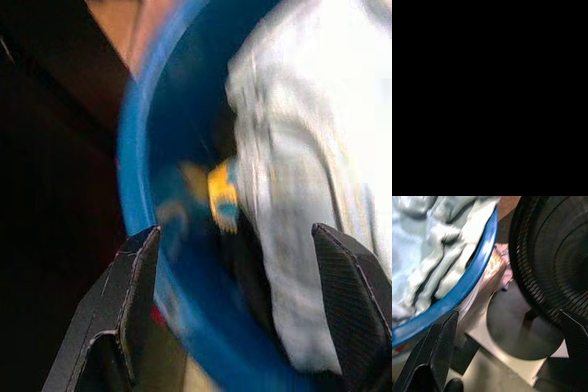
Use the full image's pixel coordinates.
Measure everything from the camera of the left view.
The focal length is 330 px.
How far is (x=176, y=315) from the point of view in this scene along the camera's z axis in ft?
0.458

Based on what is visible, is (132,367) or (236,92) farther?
(236,92)

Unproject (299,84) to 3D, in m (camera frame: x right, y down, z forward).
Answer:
(0.049, -0.052, 0.157)

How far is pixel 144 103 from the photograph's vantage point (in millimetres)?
170

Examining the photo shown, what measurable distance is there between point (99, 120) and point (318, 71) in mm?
229

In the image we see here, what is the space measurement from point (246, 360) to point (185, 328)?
0.029 meters

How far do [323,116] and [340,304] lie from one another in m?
0.086

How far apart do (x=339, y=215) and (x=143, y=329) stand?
9.0 centimetres

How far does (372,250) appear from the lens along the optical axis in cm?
12.3

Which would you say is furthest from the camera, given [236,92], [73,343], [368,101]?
[236,92]

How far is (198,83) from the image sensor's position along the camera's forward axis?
0.713ft

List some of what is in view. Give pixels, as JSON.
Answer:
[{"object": "blue bucket", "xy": [180, 243]}]

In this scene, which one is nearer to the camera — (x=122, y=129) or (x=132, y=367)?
(x=132, y=367)

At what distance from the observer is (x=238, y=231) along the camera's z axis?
0.718 ft

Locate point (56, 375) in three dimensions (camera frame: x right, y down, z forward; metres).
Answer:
(-0.026, 0.034, 0.063)

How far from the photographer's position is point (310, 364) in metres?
0.153

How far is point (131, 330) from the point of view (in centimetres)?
7.8

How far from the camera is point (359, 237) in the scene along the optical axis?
12.8 centimetres
